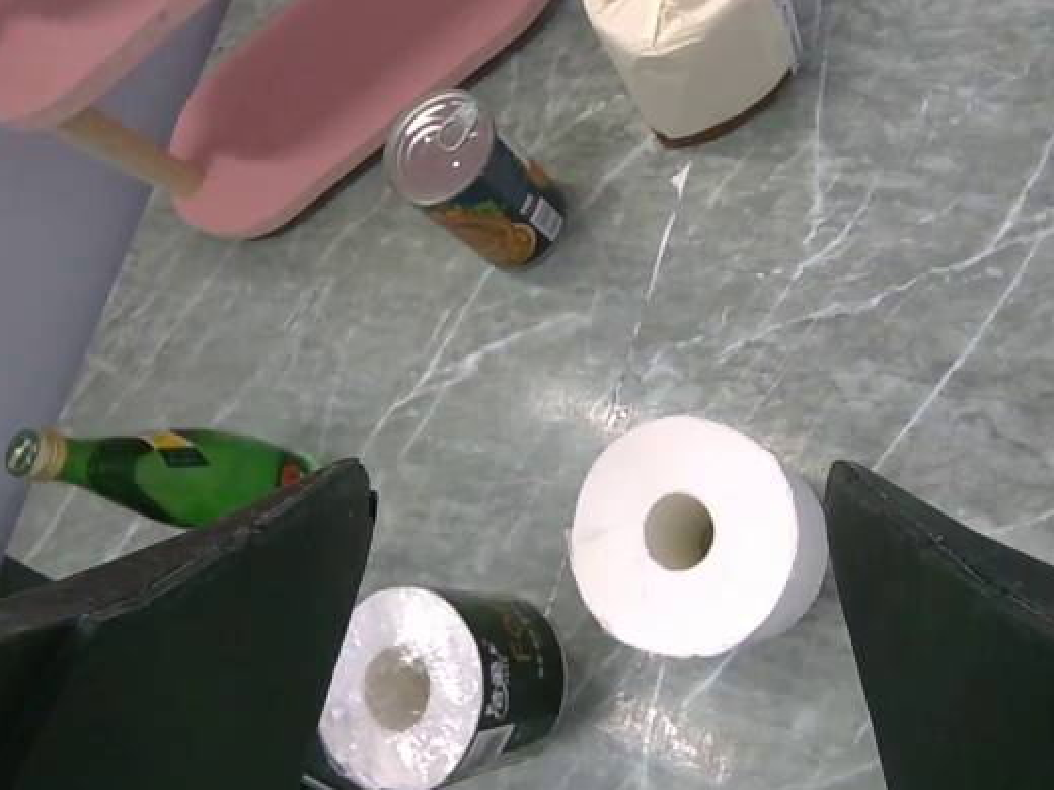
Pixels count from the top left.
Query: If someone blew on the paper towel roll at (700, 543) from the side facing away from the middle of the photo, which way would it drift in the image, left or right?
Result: left
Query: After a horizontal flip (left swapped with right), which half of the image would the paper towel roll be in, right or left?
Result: left
